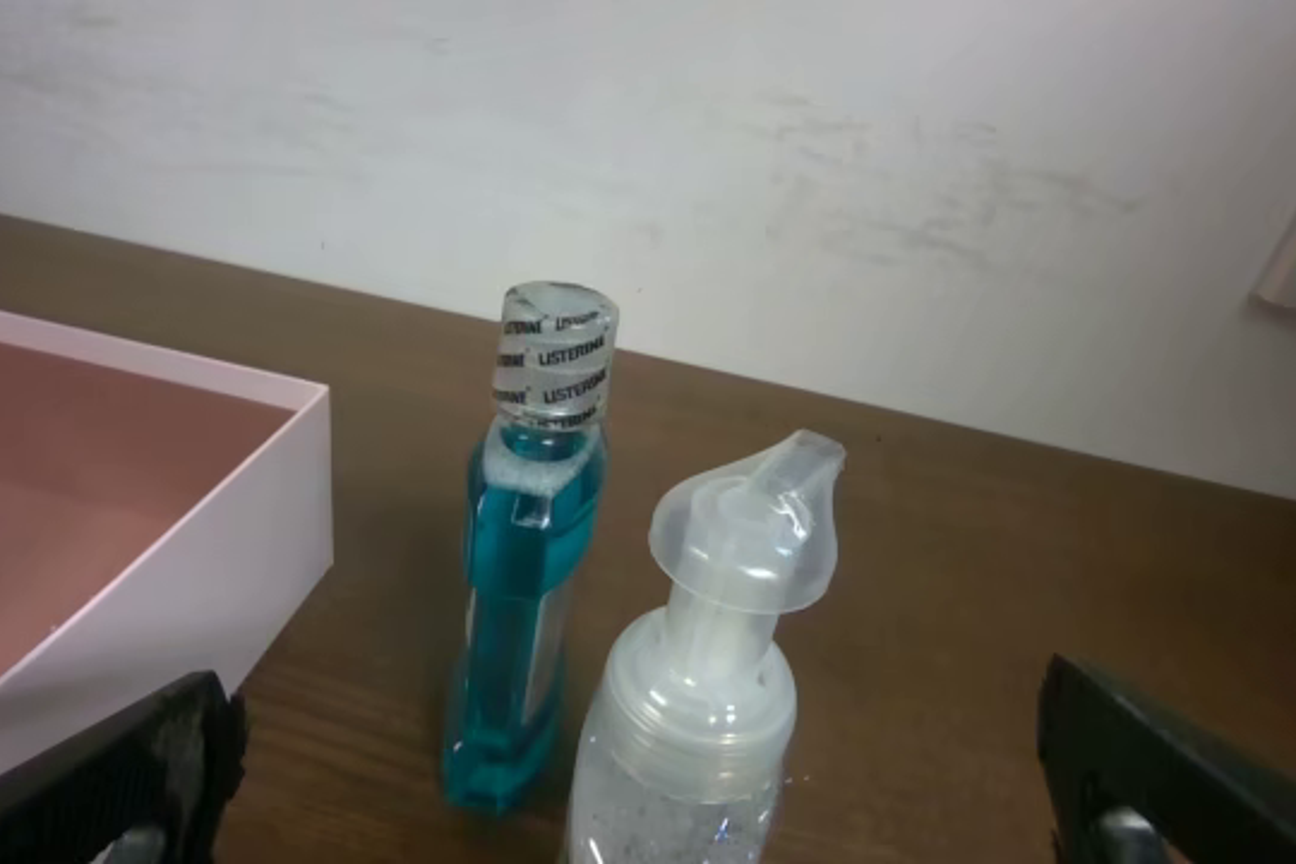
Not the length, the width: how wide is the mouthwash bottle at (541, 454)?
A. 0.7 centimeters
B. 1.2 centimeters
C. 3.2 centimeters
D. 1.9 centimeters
C
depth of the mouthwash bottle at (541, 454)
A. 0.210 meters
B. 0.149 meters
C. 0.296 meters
A
